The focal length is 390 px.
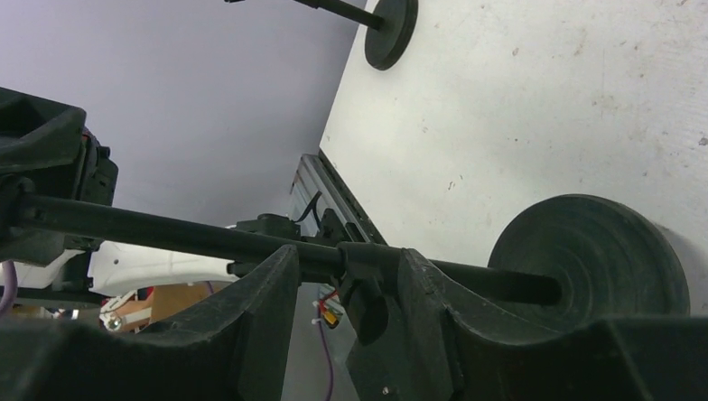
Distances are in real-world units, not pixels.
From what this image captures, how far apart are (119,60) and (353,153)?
0.382 meters

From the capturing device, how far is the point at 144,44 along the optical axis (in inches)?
23.43

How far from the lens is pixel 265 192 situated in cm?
79.1

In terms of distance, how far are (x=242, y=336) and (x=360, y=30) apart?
25.05 inches

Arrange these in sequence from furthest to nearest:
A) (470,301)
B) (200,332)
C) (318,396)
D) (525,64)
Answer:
(318,396) > (525,64) > (470,301) > (200,332)

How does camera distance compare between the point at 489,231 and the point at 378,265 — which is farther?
the point at 489,231

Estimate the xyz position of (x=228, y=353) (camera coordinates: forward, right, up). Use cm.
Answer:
(6.5, -2.1, -2.6)

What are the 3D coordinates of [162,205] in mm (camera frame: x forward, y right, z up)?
(727, -357, -9)

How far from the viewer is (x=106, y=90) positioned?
607 mm

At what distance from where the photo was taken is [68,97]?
0.592 m

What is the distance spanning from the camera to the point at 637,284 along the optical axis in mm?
204

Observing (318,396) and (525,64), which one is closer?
(525,64)

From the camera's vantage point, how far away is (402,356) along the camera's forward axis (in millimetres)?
407

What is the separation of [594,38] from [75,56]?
65.7cm

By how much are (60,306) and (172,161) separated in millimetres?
292

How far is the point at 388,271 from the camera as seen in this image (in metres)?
0.173

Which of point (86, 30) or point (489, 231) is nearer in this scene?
point (489, 231)

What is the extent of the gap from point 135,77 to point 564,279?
648mm

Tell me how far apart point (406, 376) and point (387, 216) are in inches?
7.17

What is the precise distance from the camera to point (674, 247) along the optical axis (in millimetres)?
212

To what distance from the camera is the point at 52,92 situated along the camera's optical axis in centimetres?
58.2

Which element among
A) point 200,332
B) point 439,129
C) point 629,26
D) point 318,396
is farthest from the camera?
point 318,396

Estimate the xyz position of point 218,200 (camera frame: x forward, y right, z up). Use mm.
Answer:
(762, -262, 1)
